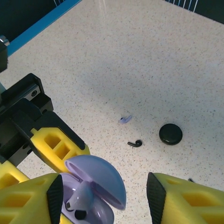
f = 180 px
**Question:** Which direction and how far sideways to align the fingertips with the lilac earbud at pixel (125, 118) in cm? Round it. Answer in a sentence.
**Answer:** It's 5 cm to the right.

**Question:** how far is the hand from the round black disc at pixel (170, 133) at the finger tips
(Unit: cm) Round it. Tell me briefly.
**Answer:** 34 cm, roughly.

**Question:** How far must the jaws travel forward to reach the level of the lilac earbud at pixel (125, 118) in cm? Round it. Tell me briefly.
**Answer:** 33 cm ahead.

